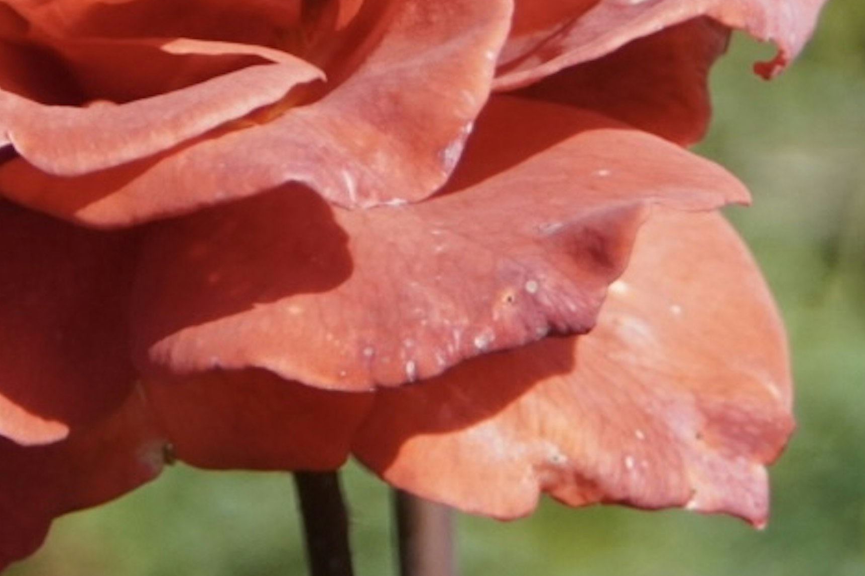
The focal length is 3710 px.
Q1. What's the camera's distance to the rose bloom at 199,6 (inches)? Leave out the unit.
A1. 12.4

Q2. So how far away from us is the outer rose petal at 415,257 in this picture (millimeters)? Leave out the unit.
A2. 295

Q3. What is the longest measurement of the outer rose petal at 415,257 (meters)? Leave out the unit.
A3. 0.049

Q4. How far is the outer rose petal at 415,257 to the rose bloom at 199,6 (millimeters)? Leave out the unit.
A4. 34

